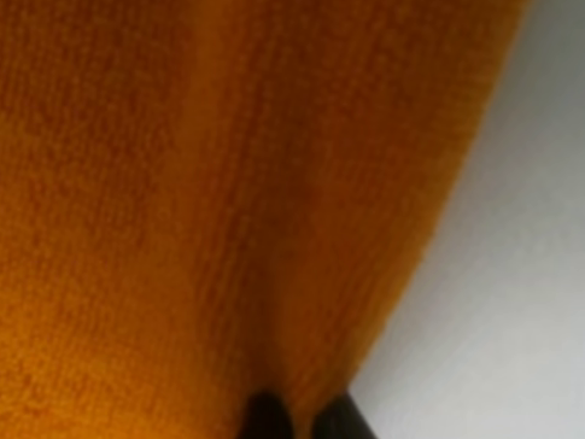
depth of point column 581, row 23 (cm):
9
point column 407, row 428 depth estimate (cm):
13
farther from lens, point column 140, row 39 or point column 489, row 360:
point column 489, row 360
